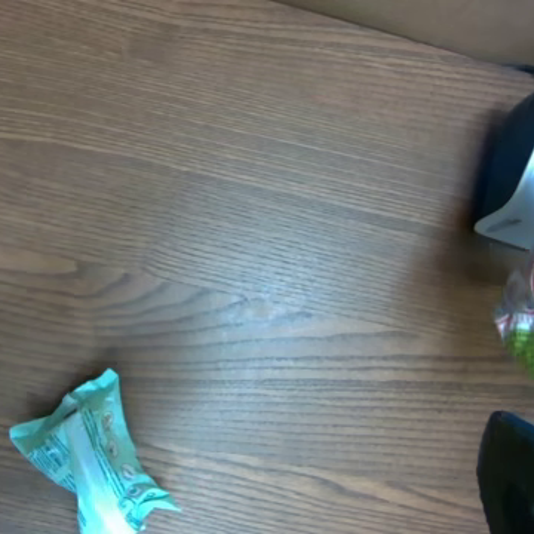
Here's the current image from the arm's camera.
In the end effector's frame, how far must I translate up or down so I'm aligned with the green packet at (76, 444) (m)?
Down 0.168 meters.
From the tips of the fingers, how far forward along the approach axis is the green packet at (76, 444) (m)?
Approximately 0.159 meters.
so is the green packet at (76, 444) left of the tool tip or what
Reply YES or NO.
YES
